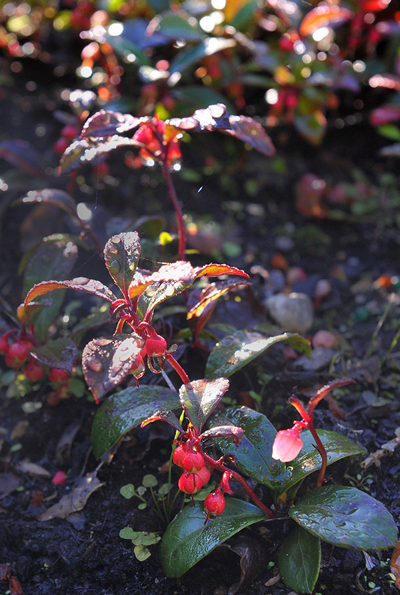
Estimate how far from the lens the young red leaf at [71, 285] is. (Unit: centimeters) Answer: 24.3 centimeters
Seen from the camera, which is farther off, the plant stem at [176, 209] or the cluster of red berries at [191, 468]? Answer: the plant stem
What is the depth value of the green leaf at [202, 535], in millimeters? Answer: 262 millimeters
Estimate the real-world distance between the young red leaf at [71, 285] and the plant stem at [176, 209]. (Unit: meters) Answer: 0.077 meters
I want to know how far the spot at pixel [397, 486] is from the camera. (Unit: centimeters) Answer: 29.0 centimeters
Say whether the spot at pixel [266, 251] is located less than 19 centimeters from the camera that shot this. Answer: nope
